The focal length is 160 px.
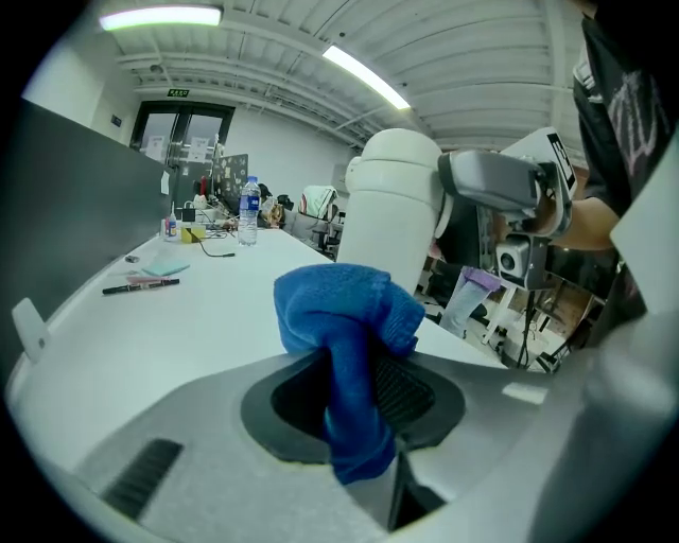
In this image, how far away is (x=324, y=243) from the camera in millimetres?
1763

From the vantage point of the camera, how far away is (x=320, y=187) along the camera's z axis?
1850 millimetres

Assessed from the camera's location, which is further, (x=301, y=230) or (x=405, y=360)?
(x=301, y=230)

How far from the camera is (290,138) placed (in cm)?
269.6

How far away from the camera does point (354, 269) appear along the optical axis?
3.69 inches

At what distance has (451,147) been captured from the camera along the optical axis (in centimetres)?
207.8

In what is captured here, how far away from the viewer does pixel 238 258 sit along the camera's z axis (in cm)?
38.2

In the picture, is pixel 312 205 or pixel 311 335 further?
pixel 312 205

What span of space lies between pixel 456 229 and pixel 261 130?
384.2cm

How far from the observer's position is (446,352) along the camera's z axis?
235 mm

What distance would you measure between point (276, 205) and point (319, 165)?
300.5 cm

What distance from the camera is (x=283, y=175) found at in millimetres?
2949

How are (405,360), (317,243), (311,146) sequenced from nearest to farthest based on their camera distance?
(405,360), (317,243), (311,146)

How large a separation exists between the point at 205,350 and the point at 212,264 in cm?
25.8

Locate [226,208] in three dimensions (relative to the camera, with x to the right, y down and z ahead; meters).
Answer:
(-0.858, -0.436, 0.977)

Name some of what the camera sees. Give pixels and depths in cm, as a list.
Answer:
- cloth [345, 313]: 8.8 cm

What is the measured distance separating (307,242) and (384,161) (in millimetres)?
1788

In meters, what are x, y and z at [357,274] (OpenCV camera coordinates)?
(0.007, 0.003, 0.092)
